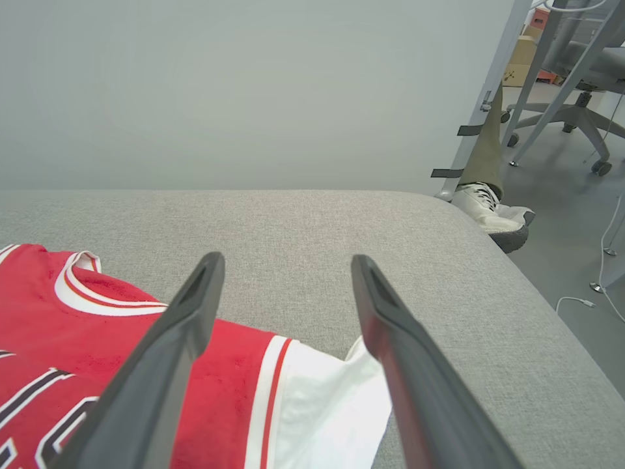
Report the depth value at pixel <277, 238>. [centimeters]
Answer:
35.0
What's the length of the vector from pixel <516, 277> to pixel <277, 238>? [centimeters]
Answer:
26.2
Tell me the distance from the viewpoint to pixel <516, 277>. [centimeters]
Answer:
36.8
Work out how far pixel <609, 448> is from the camera's viewpoint. [centimeters]
Answer:
22.8
Less than 16 cm between the lens and pixel <486, 301>?
Answer:
no
Find the distance between pixel <363, 92> and the camera. [centimeters]
Answer:
57.7
what depth is pixel <61, 117> at
[centimeters]
Answer:
53.9
Need depth of pixel <556, 440> from the camera. [centimeters]
Answer:
22.6
